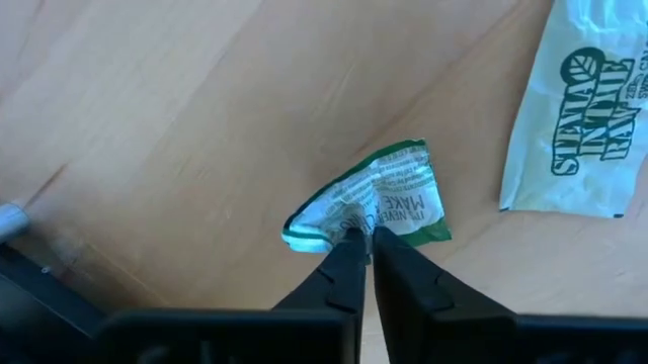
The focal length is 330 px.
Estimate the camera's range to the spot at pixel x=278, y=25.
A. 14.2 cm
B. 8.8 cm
B. 8.8 cm
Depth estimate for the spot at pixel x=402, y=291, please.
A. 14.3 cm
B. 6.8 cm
B. 6.8 cm
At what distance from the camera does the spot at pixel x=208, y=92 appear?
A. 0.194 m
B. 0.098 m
B. 0.098 m
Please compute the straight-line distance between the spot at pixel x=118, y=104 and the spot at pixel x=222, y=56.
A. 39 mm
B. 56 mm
A. 39 mm
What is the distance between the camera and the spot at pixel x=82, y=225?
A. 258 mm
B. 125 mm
B. 125 mm
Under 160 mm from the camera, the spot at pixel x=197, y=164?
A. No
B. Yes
B. Yes
